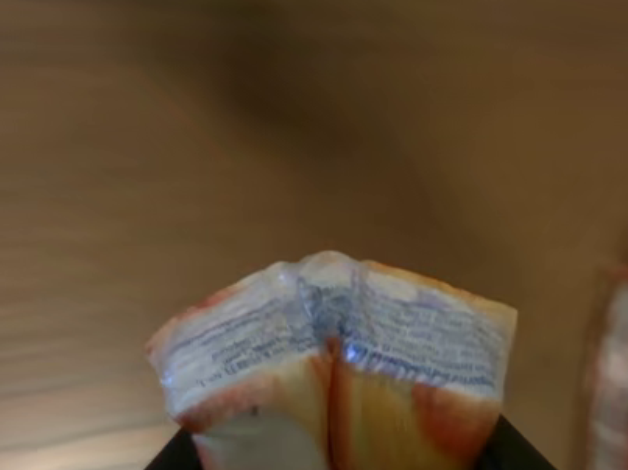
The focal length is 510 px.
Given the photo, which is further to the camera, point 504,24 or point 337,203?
point 504,24

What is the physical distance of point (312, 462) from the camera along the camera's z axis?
6.8 cm

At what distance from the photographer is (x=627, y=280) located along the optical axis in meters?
0.341

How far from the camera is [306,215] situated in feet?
0.878

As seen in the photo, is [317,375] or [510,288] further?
[510,288]

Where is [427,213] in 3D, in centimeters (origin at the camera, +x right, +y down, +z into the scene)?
(6.6, -1.2, 29.1)

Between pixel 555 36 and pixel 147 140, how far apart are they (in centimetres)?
26.1

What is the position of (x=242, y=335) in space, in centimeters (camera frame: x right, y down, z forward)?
(-1.0, 1.4, 7.2)

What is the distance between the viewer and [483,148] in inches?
11.97

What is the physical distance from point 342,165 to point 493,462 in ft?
0.725

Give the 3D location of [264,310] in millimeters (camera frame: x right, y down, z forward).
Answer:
(-7, 11, 74)

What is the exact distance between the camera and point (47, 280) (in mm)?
230

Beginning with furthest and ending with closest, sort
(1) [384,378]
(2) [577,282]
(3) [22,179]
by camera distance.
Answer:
(2) [577,282], (3) [22,179], (1) [384,378]

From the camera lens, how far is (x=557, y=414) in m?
0.321

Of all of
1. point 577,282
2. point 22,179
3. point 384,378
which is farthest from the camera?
point 577,282

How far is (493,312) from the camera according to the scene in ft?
0.244

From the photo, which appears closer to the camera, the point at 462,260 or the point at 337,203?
the point at 337,203

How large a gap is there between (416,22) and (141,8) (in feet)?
0.488

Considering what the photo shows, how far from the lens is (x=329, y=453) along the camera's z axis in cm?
6.8

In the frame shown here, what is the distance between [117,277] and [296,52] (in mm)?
145

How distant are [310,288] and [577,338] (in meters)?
0.314

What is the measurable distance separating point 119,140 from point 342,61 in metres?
0.122

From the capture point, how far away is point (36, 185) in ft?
0.750
